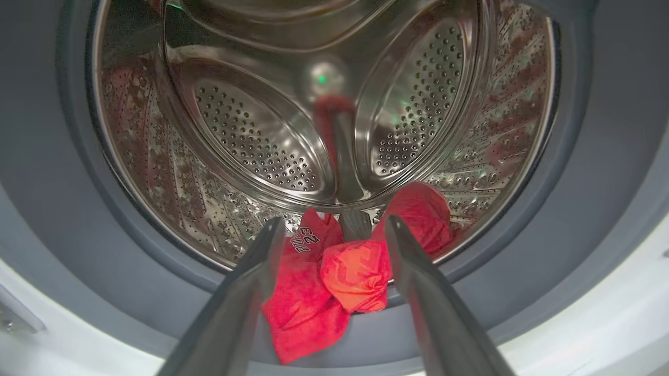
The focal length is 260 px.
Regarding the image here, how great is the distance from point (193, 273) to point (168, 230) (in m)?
0.046

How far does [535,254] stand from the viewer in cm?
14.9

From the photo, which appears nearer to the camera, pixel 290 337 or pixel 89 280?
pixel 89 280

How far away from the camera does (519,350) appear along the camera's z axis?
181 mm

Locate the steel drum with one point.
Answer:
(251,136)

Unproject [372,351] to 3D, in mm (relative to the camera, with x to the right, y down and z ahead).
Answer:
(31, 140, 210)

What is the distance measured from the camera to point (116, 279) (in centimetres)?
16.4

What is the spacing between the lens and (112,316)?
0.152m

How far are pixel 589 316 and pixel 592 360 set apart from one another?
0.171 feet

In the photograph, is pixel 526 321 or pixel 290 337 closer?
pixel 526 321

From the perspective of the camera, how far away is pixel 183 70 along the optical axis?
12.57 inches

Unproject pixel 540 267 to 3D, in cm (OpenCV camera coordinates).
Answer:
(12.0, 4.9, 14.6)

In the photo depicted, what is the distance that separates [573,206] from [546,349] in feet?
0.419

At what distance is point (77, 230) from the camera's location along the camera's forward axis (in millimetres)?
145

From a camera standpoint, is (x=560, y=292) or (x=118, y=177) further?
(x=118, y=177)

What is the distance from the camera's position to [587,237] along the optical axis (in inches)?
4.69

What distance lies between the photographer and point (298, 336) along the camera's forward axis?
0.211 metres

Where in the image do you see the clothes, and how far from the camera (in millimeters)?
[313,292], 223 millimeters
